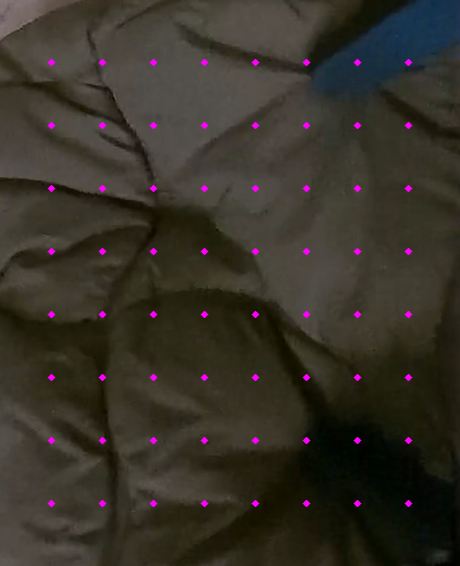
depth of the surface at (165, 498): 10.3 cm.
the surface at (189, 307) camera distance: 11.7 cm.
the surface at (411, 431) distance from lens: 9.9 cm.
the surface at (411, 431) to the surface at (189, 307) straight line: 6.1 cm.
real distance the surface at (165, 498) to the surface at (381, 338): 6.1 cm.
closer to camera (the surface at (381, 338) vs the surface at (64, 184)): The surface at (381, 338).
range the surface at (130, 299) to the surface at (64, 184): 4.4 cm.
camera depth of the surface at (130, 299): 12.3 cm.
